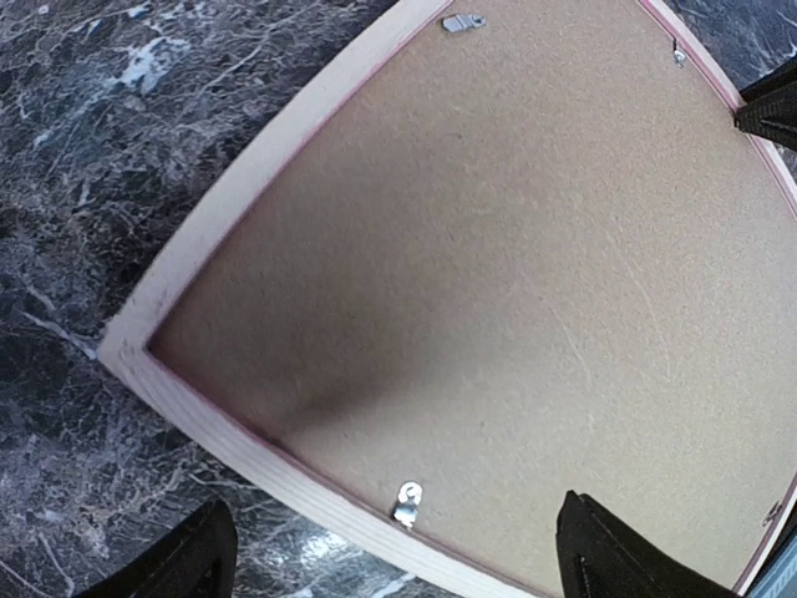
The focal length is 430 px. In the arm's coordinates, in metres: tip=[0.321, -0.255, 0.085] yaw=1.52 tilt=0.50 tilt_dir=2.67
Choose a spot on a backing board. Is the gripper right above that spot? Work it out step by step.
Backing board: at (499, 275)
Spot straight below the gripper: (359, 450)
Offset right in the image ~ 0.057 m
Offset up in the image ~ 0.066 m
Image right, in the arm's axes = (cos(yaw), sin(yaw)) = (cos(1.52), sin(1.52)) = (0.051, 0.999)
Image up, in the arm's axes = (-sin(yaw), cos(yaw)) = (-0.999, 0.051)
Move = offset right * image right + offset up * image up = 0.057 * (0.051, 0.999) + 0.066 * (-0.999, 0.051) = (-0.063, 0.060) m
Target = tip + move = (0.321, -0.255) + (-0.063, 0.060) = (0.258, -0.195) m
Distance to move = sqrt((-0.063)**2 + 0.060**2) = 0.087 m
Lined up (within 0.02 m)? 0.087 >= 0.02, so no
